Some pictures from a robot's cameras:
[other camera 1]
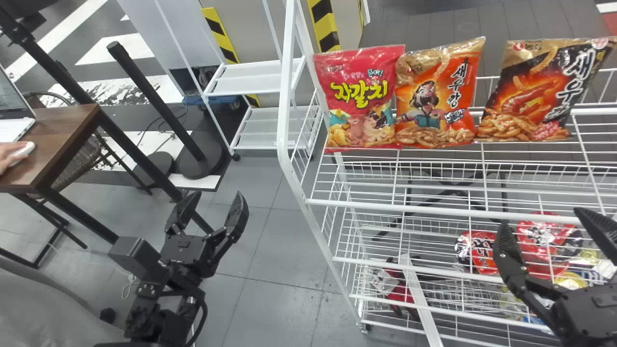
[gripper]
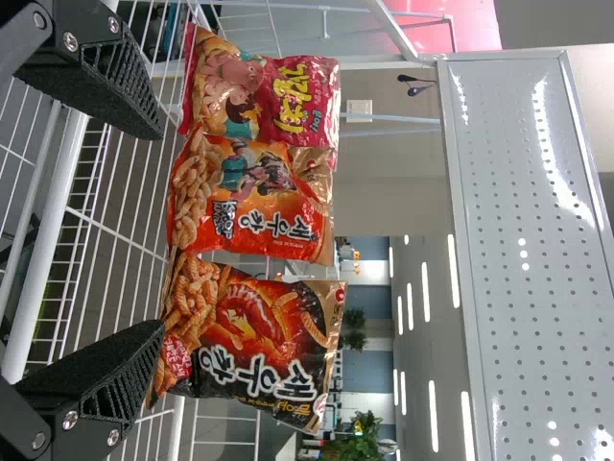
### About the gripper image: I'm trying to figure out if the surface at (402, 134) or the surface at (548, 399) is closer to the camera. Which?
The surface at (548, 399).

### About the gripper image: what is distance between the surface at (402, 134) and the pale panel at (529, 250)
128.2 cm.

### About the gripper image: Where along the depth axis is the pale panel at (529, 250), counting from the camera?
46.9 cm.

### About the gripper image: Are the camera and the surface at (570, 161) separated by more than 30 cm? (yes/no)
Yes.

